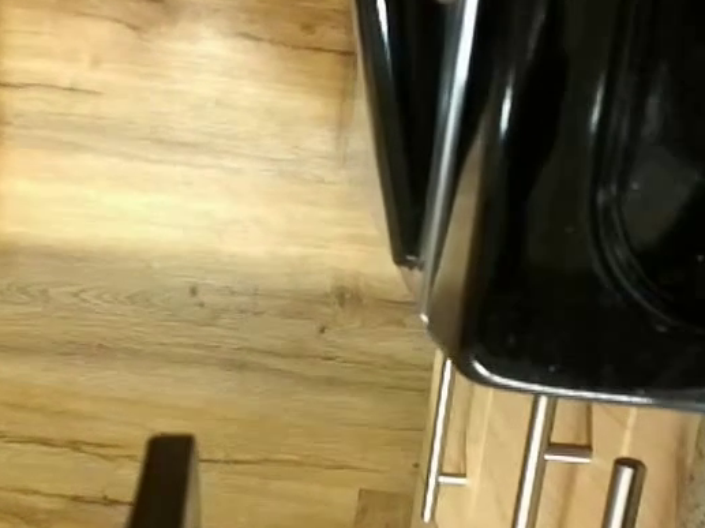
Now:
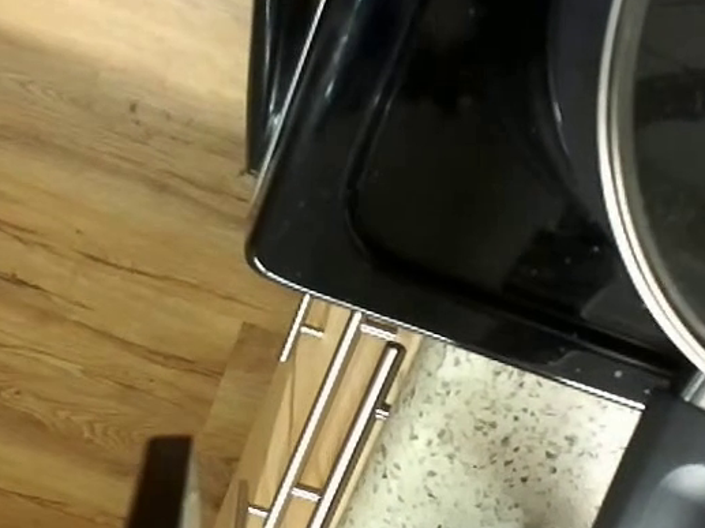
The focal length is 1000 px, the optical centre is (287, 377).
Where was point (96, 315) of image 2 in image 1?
[199, 519]
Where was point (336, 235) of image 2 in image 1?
[596, 292]
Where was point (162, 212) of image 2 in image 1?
[247, 391]
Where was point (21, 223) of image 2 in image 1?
[101, 438]
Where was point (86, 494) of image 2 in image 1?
out of view
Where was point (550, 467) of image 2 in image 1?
out of view
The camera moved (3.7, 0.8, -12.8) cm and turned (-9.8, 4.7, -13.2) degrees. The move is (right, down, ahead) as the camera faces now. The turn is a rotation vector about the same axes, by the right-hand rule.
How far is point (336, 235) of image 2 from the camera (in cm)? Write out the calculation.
Same point in image 1: (596, 292)
Lens distortion: small
Corrected for the turn = (596, 292) rotated by (9.8, -4.7, 13.2) degrees = (546, 185)
Parallax in x = 546 - 336 = 210 px
Pixels from centre = 546 - 287 = 259 px
Depth = (focal length * move right - pixels from centre * move ahead) / parallax = (1000 * 3.7 - 259 * (-12.8)) / 210 = (3700 - (-3315.2)) / 210 = 7015.2 / 210 = 33.4 cm
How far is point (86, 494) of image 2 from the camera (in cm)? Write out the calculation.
Same point in image 1: out of view, so can't triangulate
Estimated depth ≈ 143.5 cm
